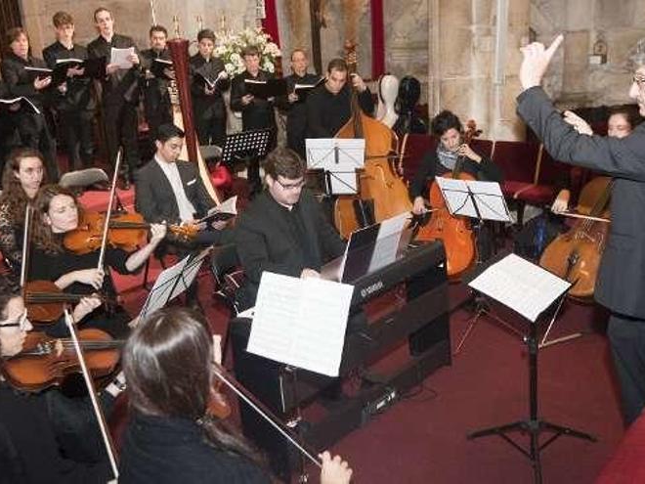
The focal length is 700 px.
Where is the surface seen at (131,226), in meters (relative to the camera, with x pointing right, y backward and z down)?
(-1.25, -4.70, -0.10)

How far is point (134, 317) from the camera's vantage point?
217 inches

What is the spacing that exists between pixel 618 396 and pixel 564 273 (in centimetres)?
102

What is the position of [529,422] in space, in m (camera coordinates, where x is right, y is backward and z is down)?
(1.05, -3.53, 0.92)

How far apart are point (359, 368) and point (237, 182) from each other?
5583mm

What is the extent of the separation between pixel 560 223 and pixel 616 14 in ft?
17.4

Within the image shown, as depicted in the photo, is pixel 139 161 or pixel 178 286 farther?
pixel 139 161

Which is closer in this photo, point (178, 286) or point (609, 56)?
point (178, 286)

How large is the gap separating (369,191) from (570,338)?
232 cm

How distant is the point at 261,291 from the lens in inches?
117

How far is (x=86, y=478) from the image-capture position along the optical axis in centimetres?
296

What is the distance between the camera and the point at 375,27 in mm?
10908

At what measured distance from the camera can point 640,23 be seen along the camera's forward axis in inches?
384

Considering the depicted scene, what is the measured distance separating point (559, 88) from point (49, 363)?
878cm

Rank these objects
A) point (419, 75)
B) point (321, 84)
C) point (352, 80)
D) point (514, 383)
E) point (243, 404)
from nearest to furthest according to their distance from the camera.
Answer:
point (243, 404) → point (514, 383) → point (352, 80) → point (321, 84) → point (419, 75)

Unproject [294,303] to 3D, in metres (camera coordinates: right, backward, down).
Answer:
(-0.11, -2.90, 0.25)

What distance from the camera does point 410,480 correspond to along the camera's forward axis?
11.7ft

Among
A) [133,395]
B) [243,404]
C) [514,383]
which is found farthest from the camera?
[514,383]

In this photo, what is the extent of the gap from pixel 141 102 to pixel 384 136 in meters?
4.21

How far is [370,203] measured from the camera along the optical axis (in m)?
6.34

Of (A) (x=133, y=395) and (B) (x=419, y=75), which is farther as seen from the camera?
(B) (x=419, y=75)

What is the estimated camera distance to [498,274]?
3.20 m

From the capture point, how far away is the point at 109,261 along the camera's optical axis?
439 cm
